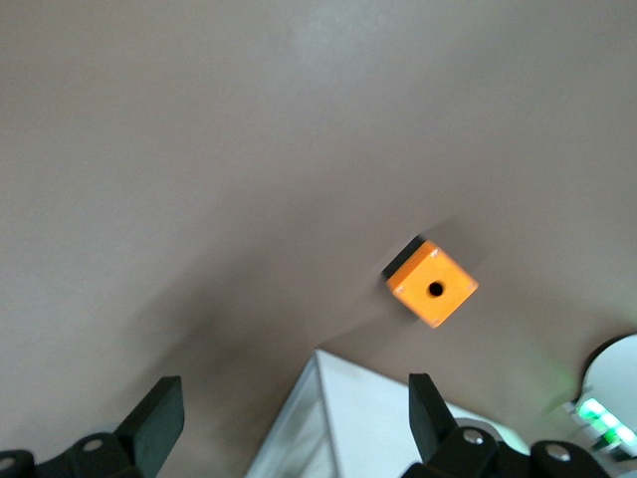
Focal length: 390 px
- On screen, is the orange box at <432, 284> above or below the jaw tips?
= above
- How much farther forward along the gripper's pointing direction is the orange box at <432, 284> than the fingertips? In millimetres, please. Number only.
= 304
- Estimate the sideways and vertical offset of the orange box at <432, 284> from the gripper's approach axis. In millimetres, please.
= right 150, down 29
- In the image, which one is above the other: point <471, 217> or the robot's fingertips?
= point <471, 217>
